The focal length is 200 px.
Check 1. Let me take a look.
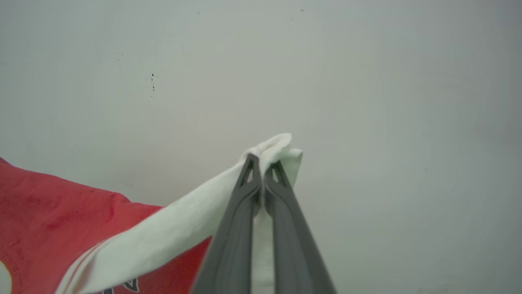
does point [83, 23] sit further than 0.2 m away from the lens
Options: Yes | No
Yes
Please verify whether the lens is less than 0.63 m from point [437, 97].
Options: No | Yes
Yes
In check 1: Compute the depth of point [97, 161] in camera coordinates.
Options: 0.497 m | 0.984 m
0.497 m
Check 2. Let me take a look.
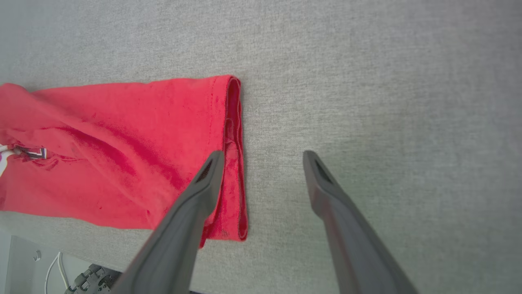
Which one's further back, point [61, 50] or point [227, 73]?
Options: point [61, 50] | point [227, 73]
point [61, 50]
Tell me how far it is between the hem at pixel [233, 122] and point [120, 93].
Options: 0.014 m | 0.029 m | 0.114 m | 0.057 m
0.114 m
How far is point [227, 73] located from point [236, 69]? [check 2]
0.008 m.
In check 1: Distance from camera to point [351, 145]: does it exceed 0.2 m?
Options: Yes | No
Yes
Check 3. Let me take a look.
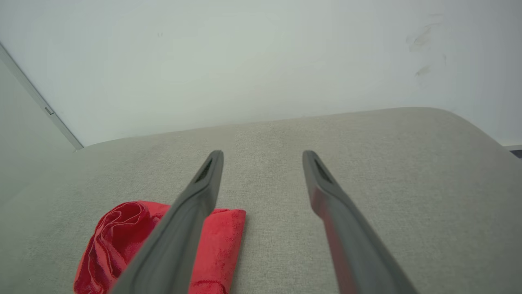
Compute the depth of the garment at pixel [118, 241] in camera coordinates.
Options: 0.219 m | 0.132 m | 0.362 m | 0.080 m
0.219 m
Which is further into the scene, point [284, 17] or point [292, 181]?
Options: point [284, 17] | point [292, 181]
point [284, 17]
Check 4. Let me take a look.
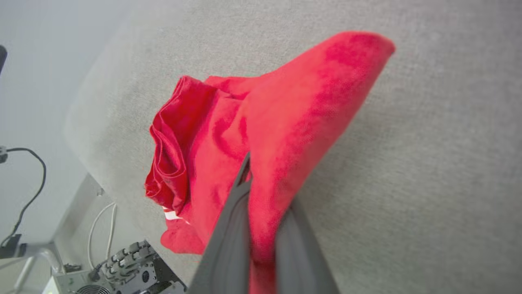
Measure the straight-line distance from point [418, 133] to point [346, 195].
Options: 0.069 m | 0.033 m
0.069 m
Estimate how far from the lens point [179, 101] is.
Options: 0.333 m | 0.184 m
0.184 m
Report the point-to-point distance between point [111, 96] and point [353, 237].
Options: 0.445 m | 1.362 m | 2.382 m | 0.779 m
0.445 m
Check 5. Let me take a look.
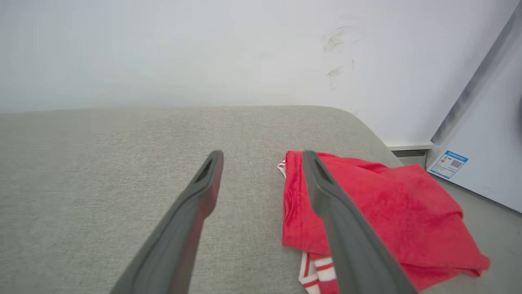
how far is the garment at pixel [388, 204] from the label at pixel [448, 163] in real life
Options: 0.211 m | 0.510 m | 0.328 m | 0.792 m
0.792 m
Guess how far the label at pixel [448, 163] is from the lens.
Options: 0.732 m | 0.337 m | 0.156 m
0.732 m
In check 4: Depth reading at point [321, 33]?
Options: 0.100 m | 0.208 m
0.208 m
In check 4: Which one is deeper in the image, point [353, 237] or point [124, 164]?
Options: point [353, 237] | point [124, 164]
point [124, 164]
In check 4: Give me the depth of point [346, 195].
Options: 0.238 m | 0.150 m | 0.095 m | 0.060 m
0.150 m
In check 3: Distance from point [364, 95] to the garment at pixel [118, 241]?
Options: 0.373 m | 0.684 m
0.684 m
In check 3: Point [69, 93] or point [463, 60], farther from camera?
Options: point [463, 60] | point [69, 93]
point [69, 93]
